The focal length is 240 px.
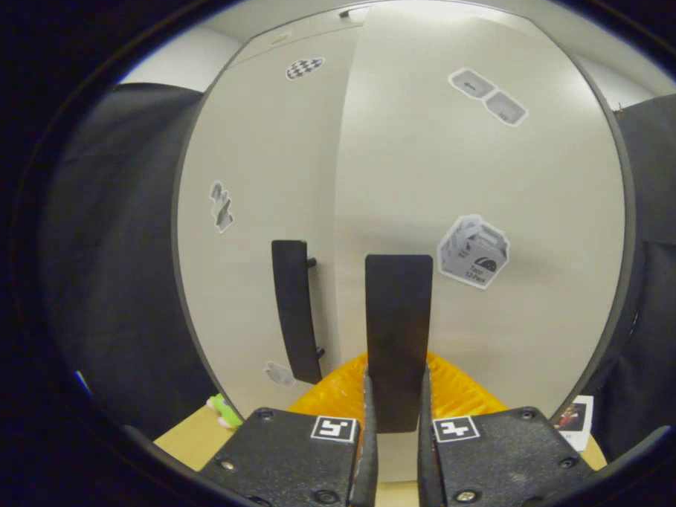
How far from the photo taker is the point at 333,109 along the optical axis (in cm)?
19.6

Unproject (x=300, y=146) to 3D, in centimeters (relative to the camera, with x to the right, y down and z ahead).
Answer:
(-4.2, -11.6, 21.0)

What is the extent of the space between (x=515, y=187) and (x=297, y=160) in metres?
0.19

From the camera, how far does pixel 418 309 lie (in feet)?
0.36

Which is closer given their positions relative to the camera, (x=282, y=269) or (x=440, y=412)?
(x=440, y=412)

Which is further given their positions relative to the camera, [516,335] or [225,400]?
[225,400]

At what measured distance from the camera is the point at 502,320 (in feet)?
0.48

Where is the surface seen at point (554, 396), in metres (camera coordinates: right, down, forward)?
(0.223, 0.183, 0.131)

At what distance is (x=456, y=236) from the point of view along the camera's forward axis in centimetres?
14.8

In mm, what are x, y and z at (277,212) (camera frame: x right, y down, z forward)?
(-60, -44, 224)

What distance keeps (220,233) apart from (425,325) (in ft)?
0.80

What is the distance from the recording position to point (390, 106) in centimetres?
14.8

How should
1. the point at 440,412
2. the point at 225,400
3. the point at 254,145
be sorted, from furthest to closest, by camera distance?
the point at 225,400
the point at 254,145
the point at 440,412

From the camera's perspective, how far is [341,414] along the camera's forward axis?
0.08m

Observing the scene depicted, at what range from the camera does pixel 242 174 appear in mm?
236

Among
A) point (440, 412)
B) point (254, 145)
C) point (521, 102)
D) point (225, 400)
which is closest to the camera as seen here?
point (440, 412)

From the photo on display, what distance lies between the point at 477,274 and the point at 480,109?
0.477 ft

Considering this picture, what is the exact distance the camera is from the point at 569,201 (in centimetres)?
11.3

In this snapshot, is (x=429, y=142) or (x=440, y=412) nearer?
(x=440, y=412)

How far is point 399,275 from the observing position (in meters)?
0.11

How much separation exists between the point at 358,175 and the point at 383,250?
0.06 m

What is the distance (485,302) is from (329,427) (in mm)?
146

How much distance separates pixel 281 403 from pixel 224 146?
0.39 m
